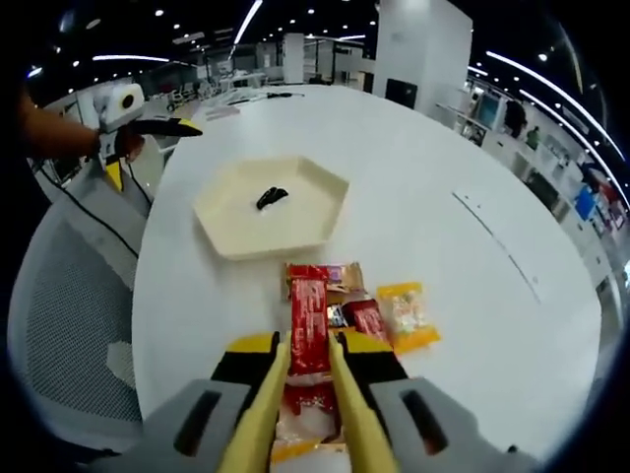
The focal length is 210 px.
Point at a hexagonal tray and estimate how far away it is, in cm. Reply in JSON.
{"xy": [243, 232], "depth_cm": 25.5}
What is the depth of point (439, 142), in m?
0.568
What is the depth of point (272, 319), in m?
0.190
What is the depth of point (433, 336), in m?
0.160
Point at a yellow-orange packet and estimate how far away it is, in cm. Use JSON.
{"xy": [401, 303], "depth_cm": 18.3}
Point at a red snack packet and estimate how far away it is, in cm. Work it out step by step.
Position in the image: (309, 315)
Opposite edges: (292, 326), (327, 326)
Apparent size = 327 - 292 = 35 px
Physical size ≈ 2.4 cm
Depth = focal length * physical size / apparent size = 210 * 2.4 / 35 = 14.4 cm
